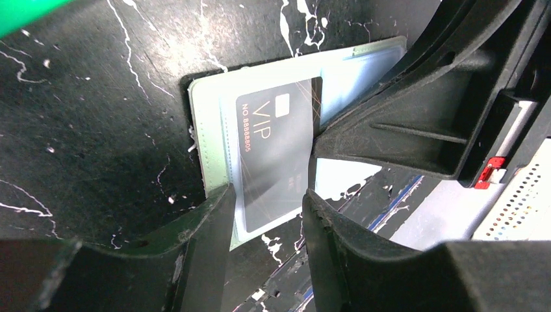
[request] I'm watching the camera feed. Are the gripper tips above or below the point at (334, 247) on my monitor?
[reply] Above.
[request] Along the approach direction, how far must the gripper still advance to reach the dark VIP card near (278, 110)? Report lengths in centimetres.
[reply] Approx. 3.3 cm.
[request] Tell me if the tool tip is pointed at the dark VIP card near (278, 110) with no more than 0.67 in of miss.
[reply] Nope.
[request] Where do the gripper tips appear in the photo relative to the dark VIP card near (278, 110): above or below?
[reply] Below.
